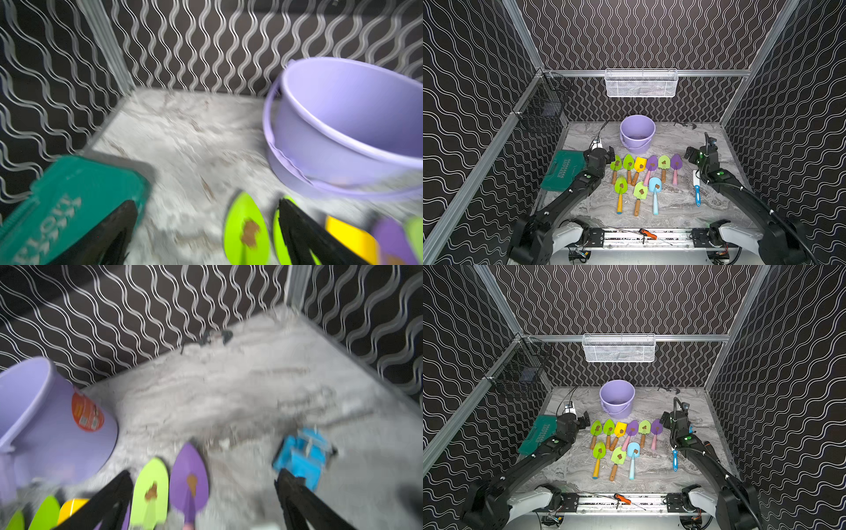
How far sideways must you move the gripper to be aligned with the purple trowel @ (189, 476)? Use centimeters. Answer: 2.8 centimeters left.
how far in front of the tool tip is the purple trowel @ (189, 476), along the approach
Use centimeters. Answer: Approx. 11.0 centimeters.
